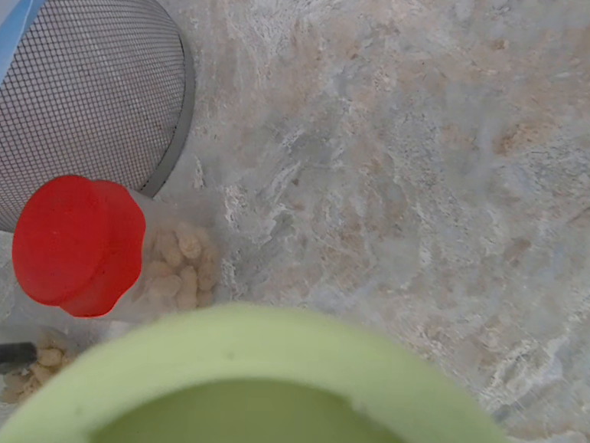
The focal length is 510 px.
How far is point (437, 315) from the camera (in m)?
0.309
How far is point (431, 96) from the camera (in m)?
0.342
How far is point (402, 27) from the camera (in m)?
0.361
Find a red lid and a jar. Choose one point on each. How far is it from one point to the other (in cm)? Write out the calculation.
Red lid: pixel (82, 222), depth ~ 26.6 cm
Jar: pixel (112, 257), depth ~ 26.3 cm
Difference across the image ~ 2.3 cm
Depth difference = 26.6 - 26.3 = 0.3 cm
Total distance = sqrt(difference across the image**2 + depth difference**2) = sqrt(2.3**2 + 0.3**2) = 2.3 cm
